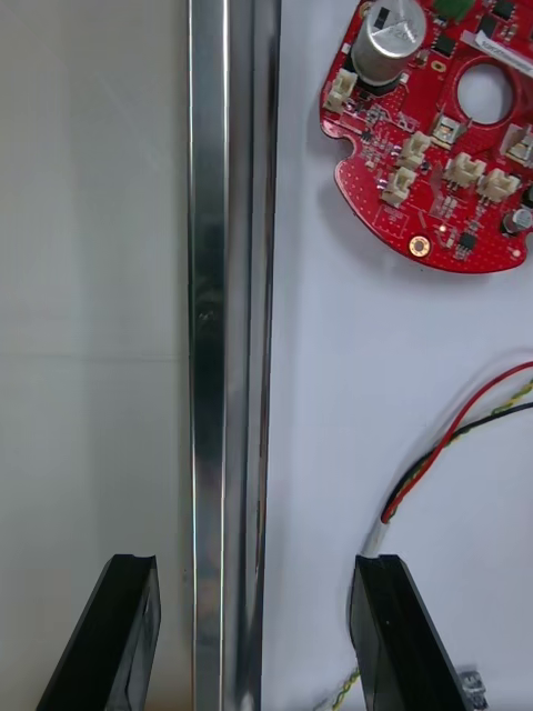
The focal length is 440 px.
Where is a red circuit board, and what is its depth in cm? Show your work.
Pixel: (376, 134)
Edges: (329, 136), (505, 136)
Span in the image = 505 - 329 = 176 px
Real span ~ 5.3 cm
Depth = focal length * real span / span in the image = 440 * 5.3 / 176 = 13.2 cm
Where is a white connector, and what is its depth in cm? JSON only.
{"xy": [461, 169], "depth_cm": 12.5}
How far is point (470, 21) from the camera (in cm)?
12.6
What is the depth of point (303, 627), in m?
0.189
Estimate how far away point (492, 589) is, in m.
0.182
